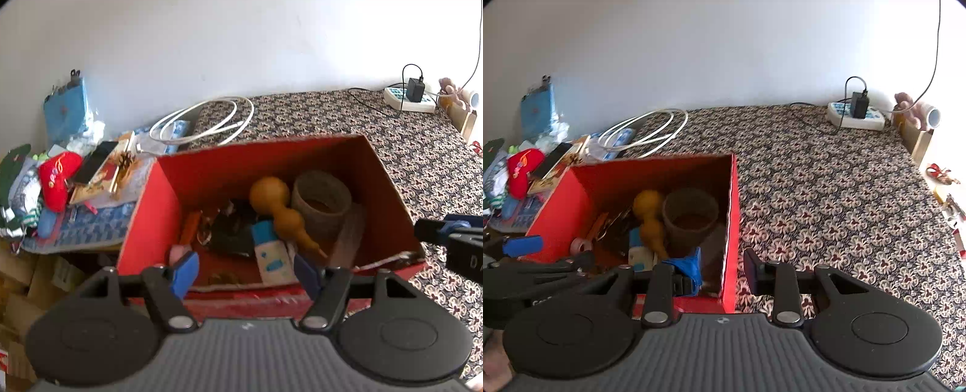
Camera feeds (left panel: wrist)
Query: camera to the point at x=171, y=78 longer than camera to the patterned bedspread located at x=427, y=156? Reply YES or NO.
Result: YES
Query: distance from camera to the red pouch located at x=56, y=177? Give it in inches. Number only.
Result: 18.0
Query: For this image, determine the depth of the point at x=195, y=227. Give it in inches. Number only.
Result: 13.9
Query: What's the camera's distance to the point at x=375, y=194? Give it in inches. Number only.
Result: 9.7
